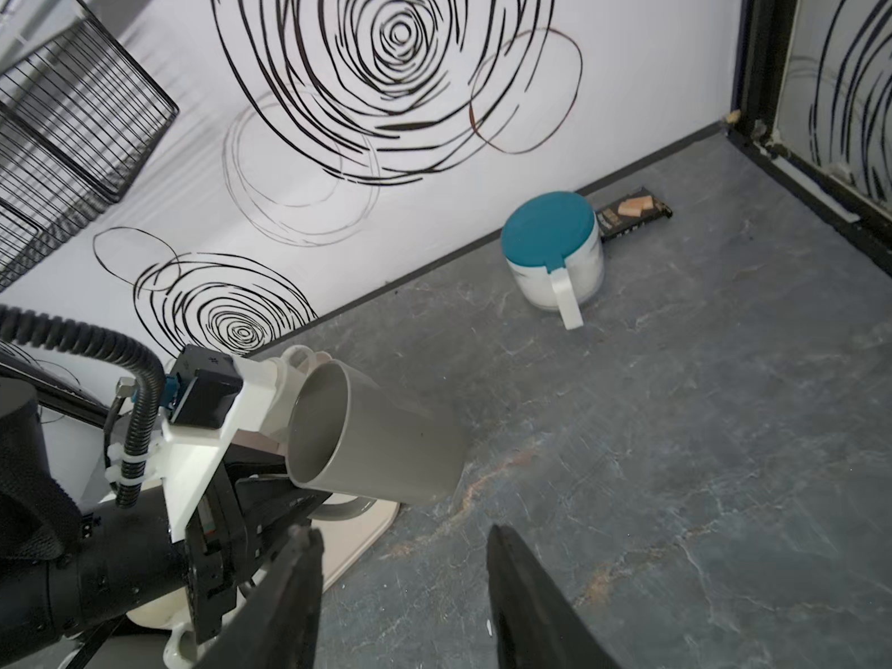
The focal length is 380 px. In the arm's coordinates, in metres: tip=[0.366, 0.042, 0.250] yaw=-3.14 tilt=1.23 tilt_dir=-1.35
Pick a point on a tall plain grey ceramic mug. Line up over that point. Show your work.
Tall plain grey ceramic mug: pixel (373, 442)
Spot straight below the gripper: (583, 621)
Gap right in the image ~ -0.077 m
Gap up in the image ~ 0.081 m
Image right, in the arm's axes = (cos(yaw), sin(yaw)) = (cos(-3.14), sin(-3.14)) = (-1.000, -0.002)
Image up, in the arm's axes = (-sin(yaw), cos(yaw)) = (0.002, -1.000)
Move = gap right * image right + gap up * image up = -0.077 * (-1.000, -0.002) + 0.081 * (0.002, -1.000) = (0.077, -0.081) m
Goal = tip + move = (0.366, 0.042) + (0.077, -0.081) = (0.443, -0.039) m
Length of the move = sqrt(0.077**2 + (-0.081)**2) = 0.112 m
Lined up before the move (within 0.02 m)? 0.112 >= 0.02, so no
